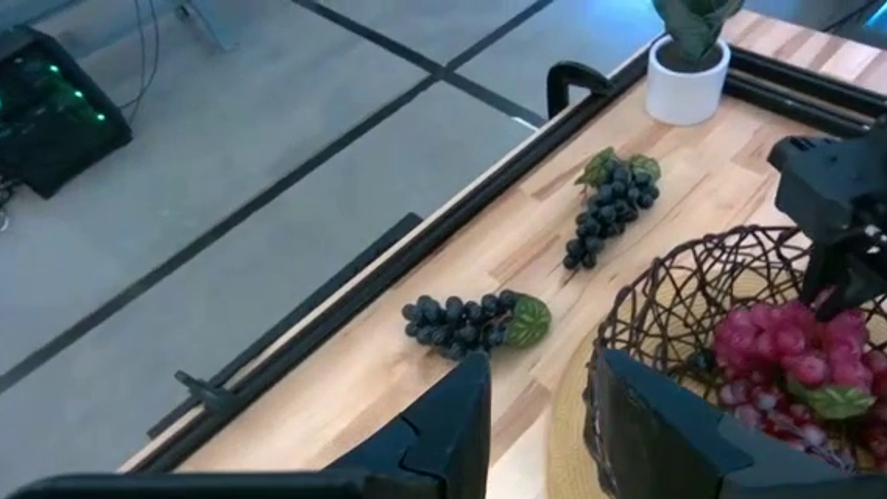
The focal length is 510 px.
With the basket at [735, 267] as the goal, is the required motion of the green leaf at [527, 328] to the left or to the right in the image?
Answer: Right.
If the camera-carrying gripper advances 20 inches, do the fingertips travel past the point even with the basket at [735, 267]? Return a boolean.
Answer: True
